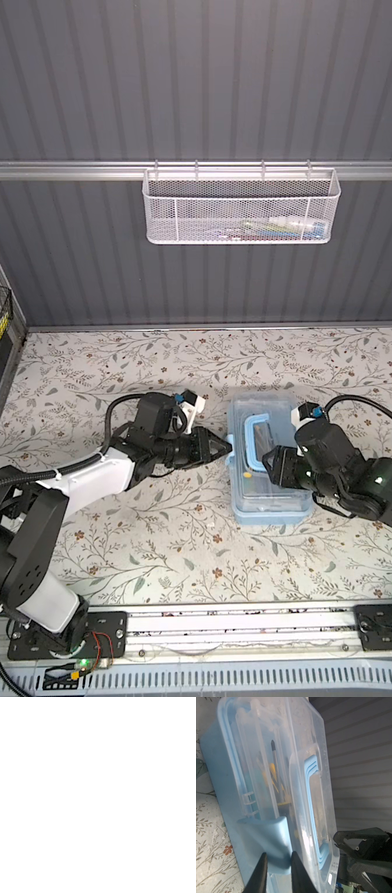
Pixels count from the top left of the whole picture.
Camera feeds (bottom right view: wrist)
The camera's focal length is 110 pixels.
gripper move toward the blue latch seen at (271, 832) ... 0 in left, 1 in up and 0 in forward
